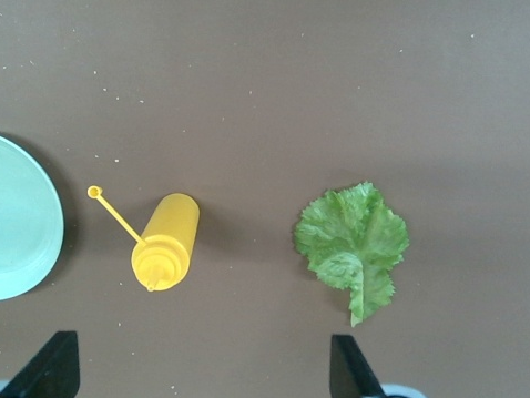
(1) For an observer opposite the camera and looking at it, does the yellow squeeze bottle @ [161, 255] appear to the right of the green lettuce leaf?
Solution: Yes
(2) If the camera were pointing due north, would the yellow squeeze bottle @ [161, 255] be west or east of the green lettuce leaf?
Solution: West
